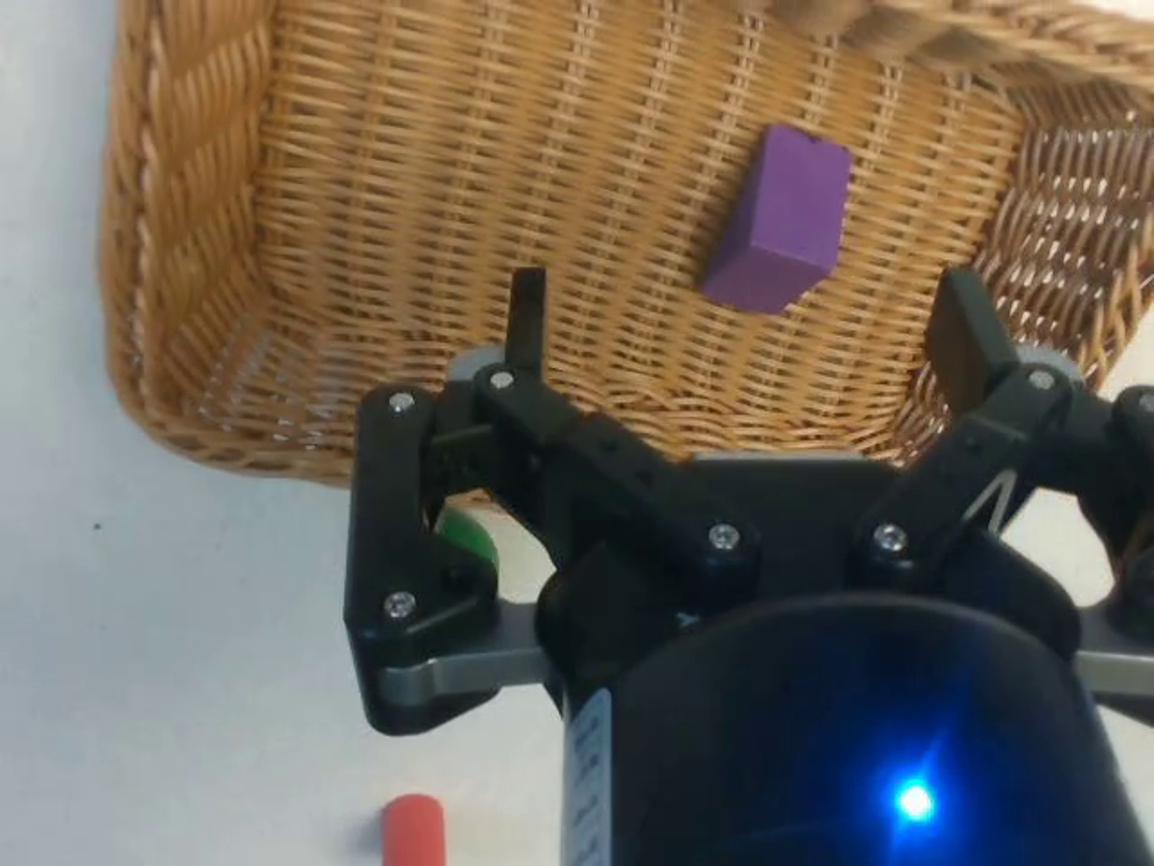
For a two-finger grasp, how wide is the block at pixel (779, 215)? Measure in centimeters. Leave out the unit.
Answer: 3.6
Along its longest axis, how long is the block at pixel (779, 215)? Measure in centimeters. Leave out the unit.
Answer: 6.0
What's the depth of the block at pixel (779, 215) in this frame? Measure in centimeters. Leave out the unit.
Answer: 33.5
